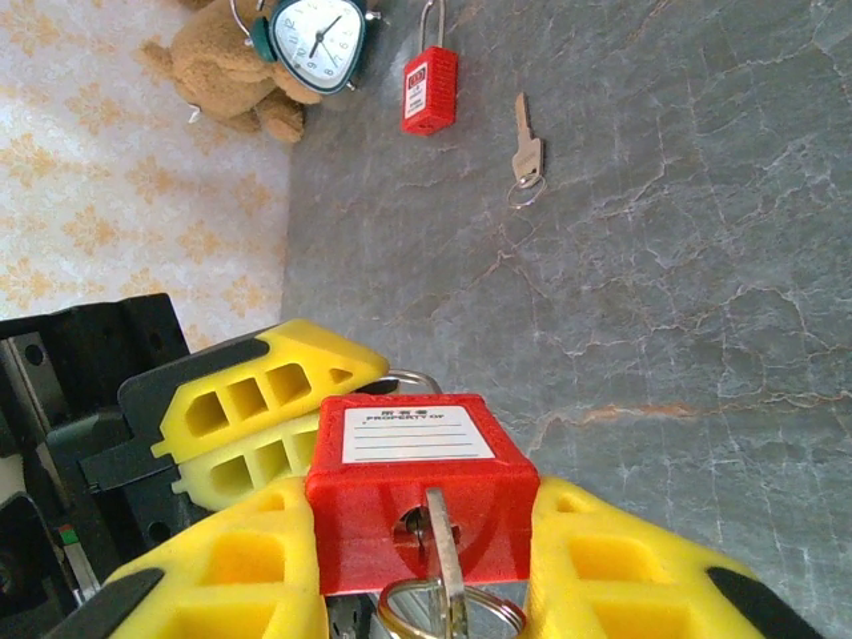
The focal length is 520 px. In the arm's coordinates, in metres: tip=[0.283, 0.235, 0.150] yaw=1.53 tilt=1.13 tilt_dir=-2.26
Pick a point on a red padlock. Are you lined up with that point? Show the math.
Red padlock: pixel (414, 511)
Going straight down, the gripper lands at: (804, 454)
Gap right in the image ≈ 0.007 m (as if seen from straight overhead; perspective puts the point's pixel left of the landing spot)
Gap up in the image ≈ 0.002 m
Image right, in the arm's axes = (cos(yaw), sin(yaw)) = (cos(1.53), sin(1.53)) = (0.041, 0.999)
Image up, in the arm's axes = (-sin(yaw), cos(yaw)) = (-0.999, 0.041)
Move = gap right × image right + gap up × image up = 0.007 × (0.041, 0.999) + 0.002 × (-0.999, 0.041) = (-0.002, 0.007) m
New position = tip + move = (0.283, 0.235) + (-0.002, 0.007) = (0.281, 0.242) m
Distance to move = √((-0.002)² + 0.007²) = 0.007 m
Lined up (within 0.02 m)? 0.007 < 0.02, so yes
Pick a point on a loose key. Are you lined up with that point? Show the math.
Loose key: pixel (526, 157)
Going straight down, the gripper lands at: (804, 454)
Gap right in the image ≈ -0.116 m
Gap up in the image ≈ 0.139 m
Image right, in the arm's axes = (cos(yaw), sin(yaw)) = (cos(1.53), sin(1.53)) = (0.041, 0.999)
Image up, in the arm's axes = (-sin(yaw), cos(yaw)) = (-0.999, 0.041)
Move = gap right × image right + gap up × image up = -0.116 × (0.041, 0.999) + 0.139 × (-0.999, 0.041) = (-0.144, -0.110) m
New position = tip + move = (0.283, 0.235) + (-0.144, -0.110) = (0.139, 0.125) m
Distance to move = √((-0.144)² + (-0.110)²) = 0.181 m
Lined up (within 0.02 m)? 0.181 ≥ 0.02, so no
